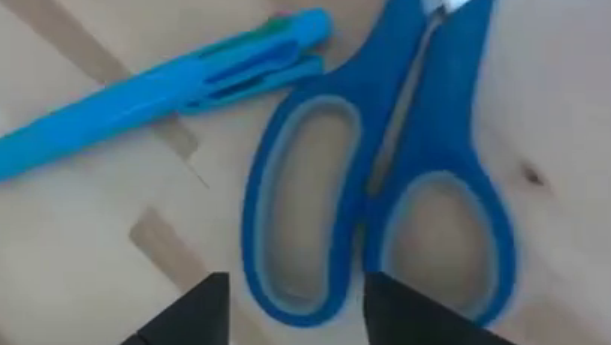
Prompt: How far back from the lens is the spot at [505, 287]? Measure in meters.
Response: around 0.131 meters

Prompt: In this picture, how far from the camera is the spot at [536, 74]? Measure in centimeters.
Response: around 13.1 centimeters

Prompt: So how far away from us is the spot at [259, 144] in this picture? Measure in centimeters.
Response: around 14.0 centimeters

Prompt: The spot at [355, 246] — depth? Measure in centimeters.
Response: around 14.1 centimeters

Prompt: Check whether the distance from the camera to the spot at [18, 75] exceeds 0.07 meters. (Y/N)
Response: Y

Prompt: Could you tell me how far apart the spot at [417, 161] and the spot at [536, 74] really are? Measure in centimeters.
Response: around 3.6 centimeters

